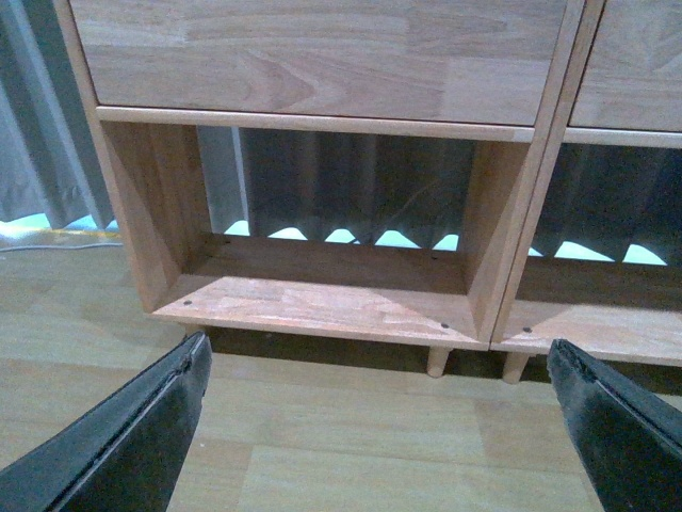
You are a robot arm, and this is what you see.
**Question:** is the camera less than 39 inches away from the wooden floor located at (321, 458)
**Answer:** Yes

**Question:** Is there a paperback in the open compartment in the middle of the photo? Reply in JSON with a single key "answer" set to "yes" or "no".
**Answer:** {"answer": "no"}

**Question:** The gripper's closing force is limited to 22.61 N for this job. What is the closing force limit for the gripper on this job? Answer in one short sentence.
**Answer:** The closing force limit is 22.61 N.

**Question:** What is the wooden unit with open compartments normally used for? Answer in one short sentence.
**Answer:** It is normally used for storing or displaying household things.

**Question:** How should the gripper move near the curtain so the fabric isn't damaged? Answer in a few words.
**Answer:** Slowly, without snagging or pulling it.

